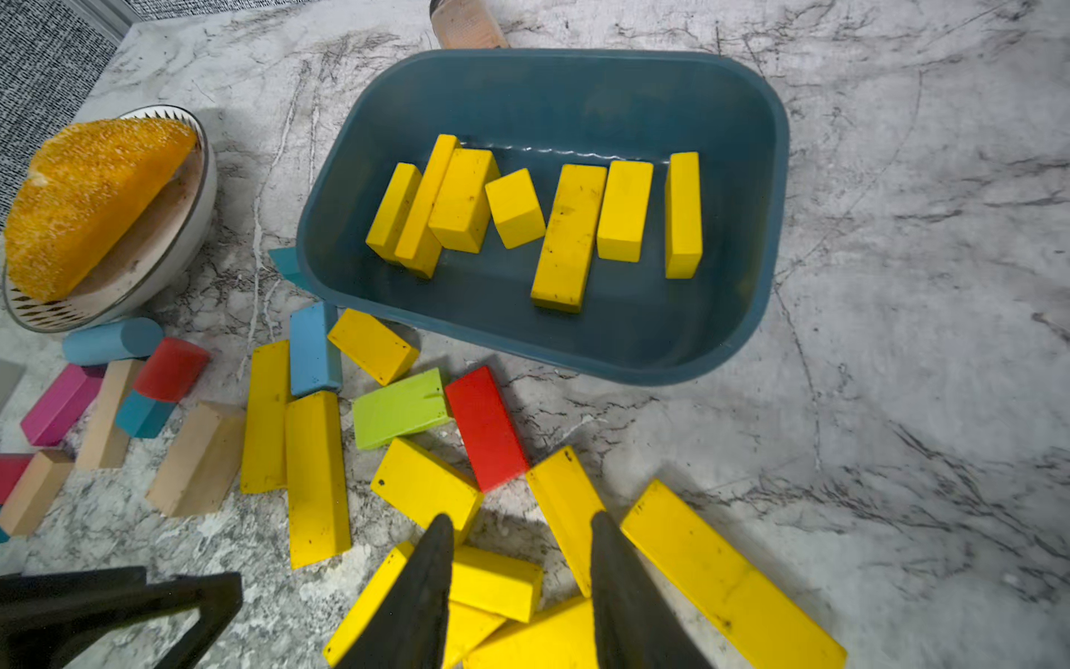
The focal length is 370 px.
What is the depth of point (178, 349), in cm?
27.2
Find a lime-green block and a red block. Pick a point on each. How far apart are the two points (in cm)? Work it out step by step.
Lime-green block: pixel (403, 410), depth ≈ 22.7 cm
Red block: pixel (481, 414), depth ≈ 21.5 cm
Gap in the image plane ≈ 4.8 cm
Depth gap = 22.7 − 21.5 = 1.2 cm
Straight-line distance = √(gap in the image plane² + depth gap²) = √(4.8² + 1.2²) = 4.9 cm
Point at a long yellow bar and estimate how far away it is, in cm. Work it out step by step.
Position in the image: (774, 635)
Edge pixels: (707, 617), (754, 567)
Span in pixels = √((754 − 707)² + (617 − 567)²) = 69 px
Physical span ≈ 2.9 cm
Depth = focal length × physical span / span in pixels = 370 × 2.9 / 69 = 15.6 cm
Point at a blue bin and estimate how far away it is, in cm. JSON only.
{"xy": [551, 107], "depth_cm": 24.1}
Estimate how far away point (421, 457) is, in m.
0.215
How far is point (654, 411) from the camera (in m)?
0.208
